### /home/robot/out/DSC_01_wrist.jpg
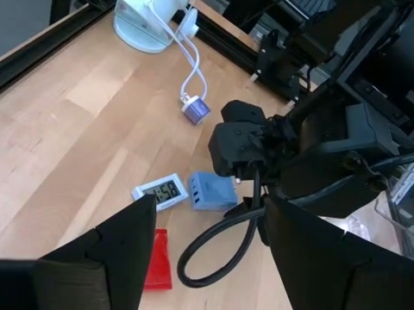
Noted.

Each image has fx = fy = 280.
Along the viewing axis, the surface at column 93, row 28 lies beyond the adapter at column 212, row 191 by 8.5 cm.
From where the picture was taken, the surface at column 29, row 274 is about 3.3 cm away.
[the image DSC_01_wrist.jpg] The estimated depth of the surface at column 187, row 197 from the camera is 36.7 cm.
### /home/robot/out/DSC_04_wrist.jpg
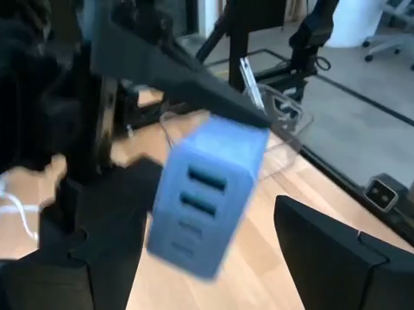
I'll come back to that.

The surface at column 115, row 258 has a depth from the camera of 7.2 cm.
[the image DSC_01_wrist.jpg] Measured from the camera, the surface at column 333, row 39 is 53.0 cm away.
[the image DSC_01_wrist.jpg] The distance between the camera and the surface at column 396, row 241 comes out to 59.8 cm.
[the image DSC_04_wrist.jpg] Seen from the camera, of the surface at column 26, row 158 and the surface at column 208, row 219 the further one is the surface at column 26, row 158.
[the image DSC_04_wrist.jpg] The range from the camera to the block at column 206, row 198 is 8.5 cm.
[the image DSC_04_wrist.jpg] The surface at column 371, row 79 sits 231.5 cm from the camera.
